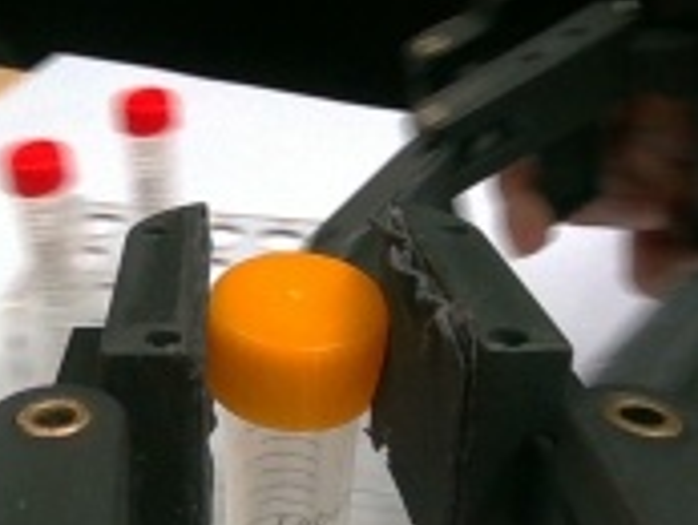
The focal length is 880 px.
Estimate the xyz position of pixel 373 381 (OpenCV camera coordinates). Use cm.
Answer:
(0.2, 1.2, 9.3)

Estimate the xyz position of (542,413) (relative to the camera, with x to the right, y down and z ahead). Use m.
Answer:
(0.015, 0.012, 0.074)

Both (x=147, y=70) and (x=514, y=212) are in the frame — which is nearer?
(x=514, y=212)

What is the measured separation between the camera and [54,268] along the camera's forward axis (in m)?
0.291

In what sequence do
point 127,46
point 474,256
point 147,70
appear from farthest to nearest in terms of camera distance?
point 127,46, point 147,70, point 474,256

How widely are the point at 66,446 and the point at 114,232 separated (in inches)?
11.24

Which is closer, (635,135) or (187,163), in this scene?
(635,135)

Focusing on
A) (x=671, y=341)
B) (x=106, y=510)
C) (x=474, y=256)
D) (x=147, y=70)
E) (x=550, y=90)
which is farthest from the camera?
(x=147, y=70)

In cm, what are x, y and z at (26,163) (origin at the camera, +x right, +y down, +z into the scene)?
(-10.1, -3.1, 26.3)

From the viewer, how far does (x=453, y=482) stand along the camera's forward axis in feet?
0.254

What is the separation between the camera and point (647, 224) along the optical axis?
9.47 inches

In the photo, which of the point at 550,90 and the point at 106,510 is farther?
the point at 550,90

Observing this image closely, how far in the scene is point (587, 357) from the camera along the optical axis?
0.405 metres

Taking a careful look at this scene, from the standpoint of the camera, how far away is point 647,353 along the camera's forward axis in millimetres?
137

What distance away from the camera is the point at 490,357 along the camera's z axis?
0.072 meters

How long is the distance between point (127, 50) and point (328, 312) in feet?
4.538

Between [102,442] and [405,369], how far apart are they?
3.5cm

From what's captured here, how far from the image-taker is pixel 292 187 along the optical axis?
1.669 ft

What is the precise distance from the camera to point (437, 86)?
19.4 centimetres

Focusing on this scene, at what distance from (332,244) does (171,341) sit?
9.2cm

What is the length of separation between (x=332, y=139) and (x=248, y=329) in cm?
47.8

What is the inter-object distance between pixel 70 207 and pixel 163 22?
43.79 inches

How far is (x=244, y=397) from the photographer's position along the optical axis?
0.090m
